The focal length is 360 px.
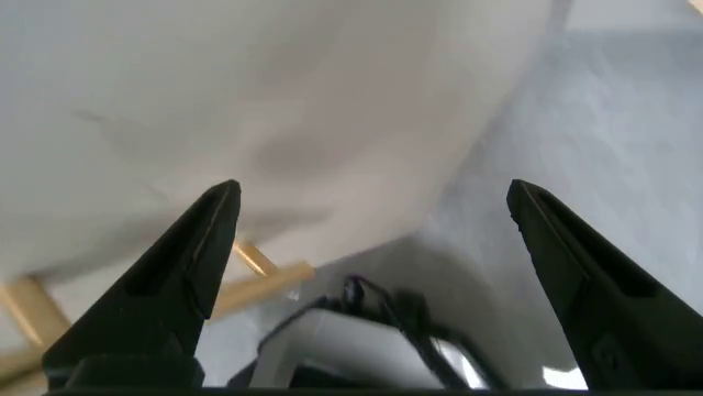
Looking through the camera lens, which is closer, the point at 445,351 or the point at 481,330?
the point at 445,351

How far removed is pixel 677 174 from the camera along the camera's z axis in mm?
601

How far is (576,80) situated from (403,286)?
1.654 ft

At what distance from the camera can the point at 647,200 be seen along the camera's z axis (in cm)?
62.2

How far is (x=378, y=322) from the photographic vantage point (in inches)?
20.54

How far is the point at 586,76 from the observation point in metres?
0.628

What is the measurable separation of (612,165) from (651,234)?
13.8 centimetres

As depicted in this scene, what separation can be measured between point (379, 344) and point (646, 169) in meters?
0.549

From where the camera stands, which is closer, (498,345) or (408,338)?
(408,338)

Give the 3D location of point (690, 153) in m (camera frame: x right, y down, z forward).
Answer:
(0.564, -0.074, 0.587)

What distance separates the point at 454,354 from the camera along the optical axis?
18.86 inches

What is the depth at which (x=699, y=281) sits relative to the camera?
23.52 inches

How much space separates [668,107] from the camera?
1.931 ft

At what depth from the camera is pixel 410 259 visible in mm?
746

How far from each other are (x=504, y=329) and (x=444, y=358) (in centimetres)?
25.9

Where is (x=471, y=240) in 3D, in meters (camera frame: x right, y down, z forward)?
(0.237, 0.082, 0.695)

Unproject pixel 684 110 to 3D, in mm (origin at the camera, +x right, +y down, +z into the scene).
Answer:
(548, -143, 580)

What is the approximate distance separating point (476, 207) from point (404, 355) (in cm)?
33.0

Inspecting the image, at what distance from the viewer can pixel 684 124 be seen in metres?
0.583

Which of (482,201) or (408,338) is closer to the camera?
(408,338)

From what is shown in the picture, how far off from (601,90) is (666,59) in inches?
3.76
